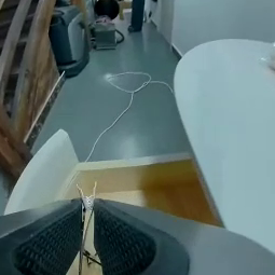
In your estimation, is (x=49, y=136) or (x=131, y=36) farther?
(x=131, y=36)

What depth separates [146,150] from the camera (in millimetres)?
1094

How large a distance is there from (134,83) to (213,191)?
157.9 cm

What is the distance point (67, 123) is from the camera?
1.179 metres

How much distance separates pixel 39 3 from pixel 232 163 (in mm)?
1619

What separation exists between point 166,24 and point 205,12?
1.346m

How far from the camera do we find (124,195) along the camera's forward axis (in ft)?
1.098

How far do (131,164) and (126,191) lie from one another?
0.092 m

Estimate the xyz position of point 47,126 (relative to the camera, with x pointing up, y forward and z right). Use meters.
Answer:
(0.078, 1.137, -0.693)

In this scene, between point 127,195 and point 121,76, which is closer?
point 127,195

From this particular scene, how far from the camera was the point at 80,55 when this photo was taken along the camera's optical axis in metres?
1.608

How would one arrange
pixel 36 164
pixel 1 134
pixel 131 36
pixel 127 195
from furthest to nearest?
pixel 131 36
pixel 1 134
pixel 127 195
pixel 36 164

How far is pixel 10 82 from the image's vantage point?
0.823 meters

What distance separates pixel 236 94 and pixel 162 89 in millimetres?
1435

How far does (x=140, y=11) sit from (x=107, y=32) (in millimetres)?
1113

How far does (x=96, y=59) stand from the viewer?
1917mm

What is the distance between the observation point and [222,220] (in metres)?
0.098

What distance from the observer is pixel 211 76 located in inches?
8.26

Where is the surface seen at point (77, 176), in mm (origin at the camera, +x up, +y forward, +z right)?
(-66, 252, -96)

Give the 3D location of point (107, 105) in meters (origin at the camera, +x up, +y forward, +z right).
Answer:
(0.275, 1.347, -0.250)

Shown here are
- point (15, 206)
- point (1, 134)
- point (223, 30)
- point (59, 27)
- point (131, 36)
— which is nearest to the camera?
point (15, 206)

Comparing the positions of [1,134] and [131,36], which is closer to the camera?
[1,134]

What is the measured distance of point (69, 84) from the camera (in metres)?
1.527
